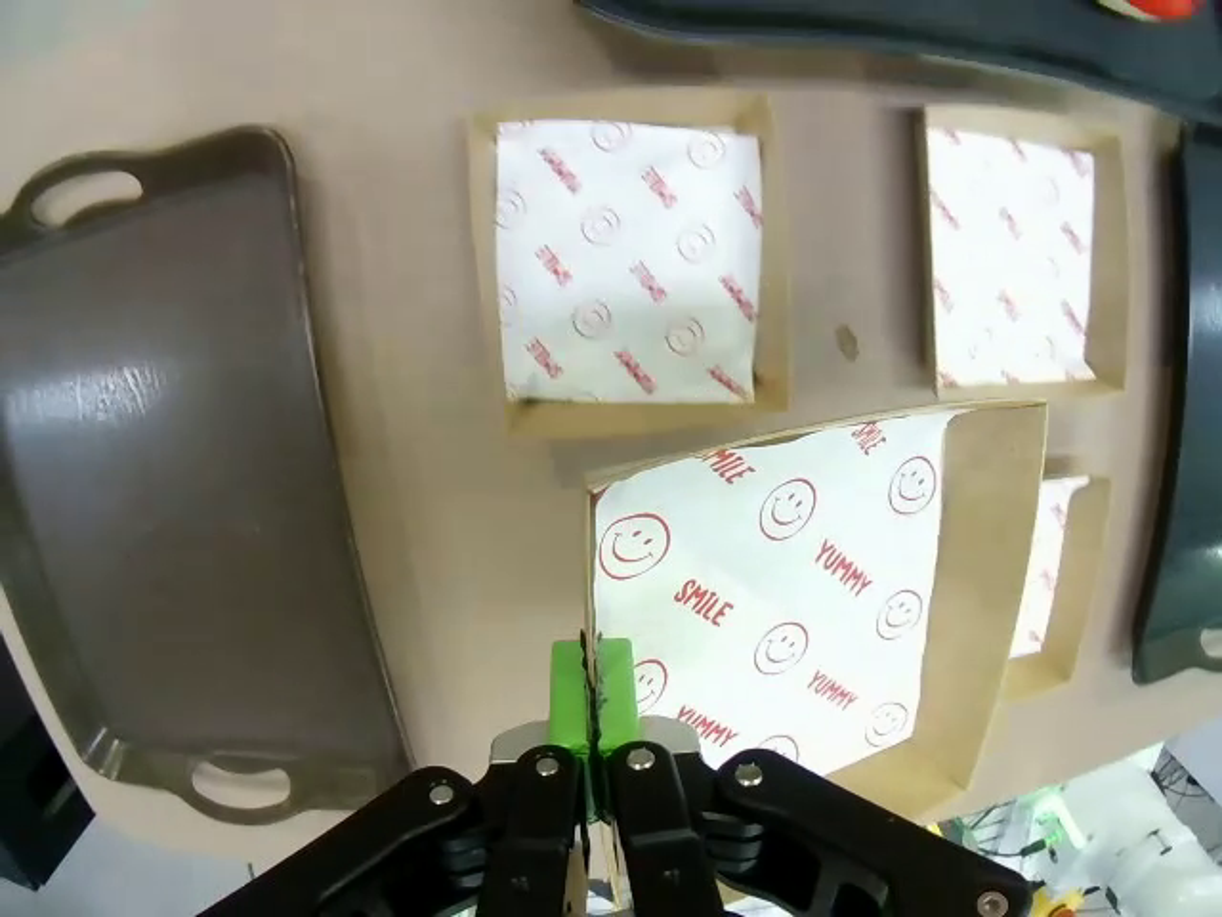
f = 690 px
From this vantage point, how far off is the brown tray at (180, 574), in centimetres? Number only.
35.0

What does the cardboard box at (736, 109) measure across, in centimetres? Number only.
14.6

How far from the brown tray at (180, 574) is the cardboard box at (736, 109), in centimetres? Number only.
39.2

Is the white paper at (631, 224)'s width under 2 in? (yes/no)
No.

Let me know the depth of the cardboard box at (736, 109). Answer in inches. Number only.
11.3

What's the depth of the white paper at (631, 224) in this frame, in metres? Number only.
0.306

